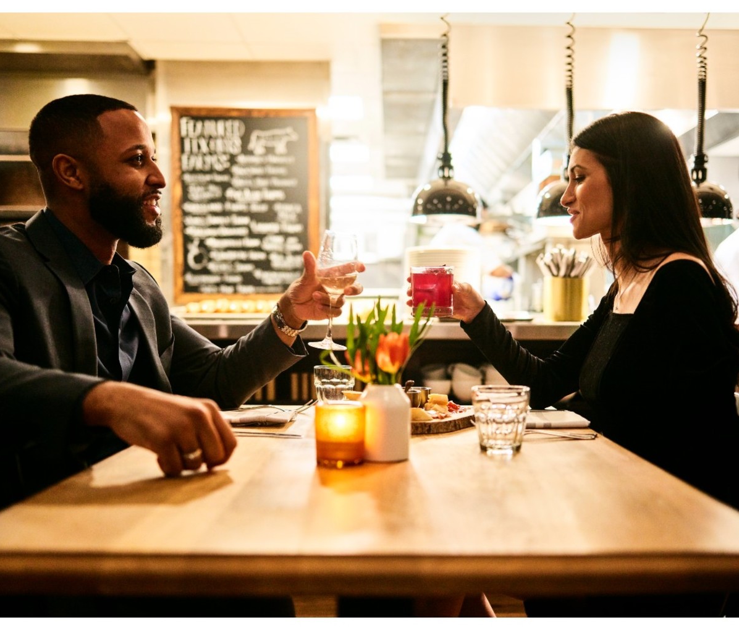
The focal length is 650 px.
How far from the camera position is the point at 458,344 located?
122 inches

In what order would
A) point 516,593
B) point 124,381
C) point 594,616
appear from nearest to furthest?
1. point 516,593
2. point 594,616
3. point 124,381

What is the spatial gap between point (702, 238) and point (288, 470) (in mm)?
1254

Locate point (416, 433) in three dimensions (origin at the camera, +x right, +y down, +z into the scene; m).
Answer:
(0.10, 0.26, 1.41)

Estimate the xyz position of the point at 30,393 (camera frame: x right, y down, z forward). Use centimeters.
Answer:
(-50, 11, 96)

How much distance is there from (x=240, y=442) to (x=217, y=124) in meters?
3.26

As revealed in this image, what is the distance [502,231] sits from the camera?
7.65 meters

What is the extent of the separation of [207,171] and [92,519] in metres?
3.58

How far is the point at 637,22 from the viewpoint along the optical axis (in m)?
3.66

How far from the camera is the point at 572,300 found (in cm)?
322

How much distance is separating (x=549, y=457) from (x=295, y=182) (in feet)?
10.8

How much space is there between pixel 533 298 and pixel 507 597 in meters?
2.77

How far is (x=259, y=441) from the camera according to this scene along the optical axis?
131 cm

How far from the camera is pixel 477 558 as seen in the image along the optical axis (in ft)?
2.26

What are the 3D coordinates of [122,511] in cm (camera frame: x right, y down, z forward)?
(-32, 25, 84)

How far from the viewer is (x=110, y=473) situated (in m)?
1.04

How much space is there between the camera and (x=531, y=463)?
1117 millimetres

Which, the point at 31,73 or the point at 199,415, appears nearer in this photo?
the point at 199,415

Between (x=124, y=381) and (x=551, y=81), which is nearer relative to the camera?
(x=124, y=381)

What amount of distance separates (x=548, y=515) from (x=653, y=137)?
4.07 feet

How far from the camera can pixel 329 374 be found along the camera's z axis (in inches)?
65.6

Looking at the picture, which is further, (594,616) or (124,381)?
(124,381)

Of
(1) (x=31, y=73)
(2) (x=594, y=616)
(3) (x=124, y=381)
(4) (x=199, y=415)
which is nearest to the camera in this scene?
(4) (x=199, y=415)
